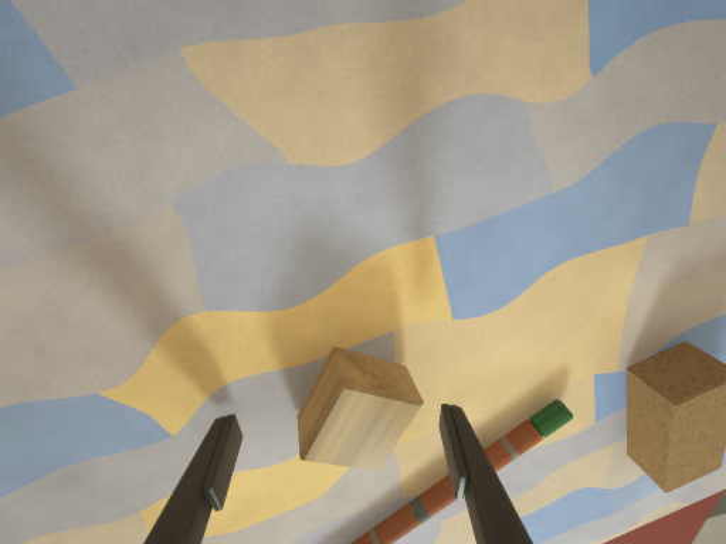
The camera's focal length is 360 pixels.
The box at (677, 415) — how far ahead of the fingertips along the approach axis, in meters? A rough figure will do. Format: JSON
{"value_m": 0.01}
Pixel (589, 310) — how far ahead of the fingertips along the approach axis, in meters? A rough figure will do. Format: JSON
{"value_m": 0.03}
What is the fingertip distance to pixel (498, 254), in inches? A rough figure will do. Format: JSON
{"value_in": 3}
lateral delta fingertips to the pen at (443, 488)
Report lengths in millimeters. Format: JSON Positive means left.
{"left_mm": -40}
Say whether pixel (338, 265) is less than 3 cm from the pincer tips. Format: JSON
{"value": false}
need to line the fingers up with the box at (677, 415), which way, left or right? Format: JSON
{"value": "right"}
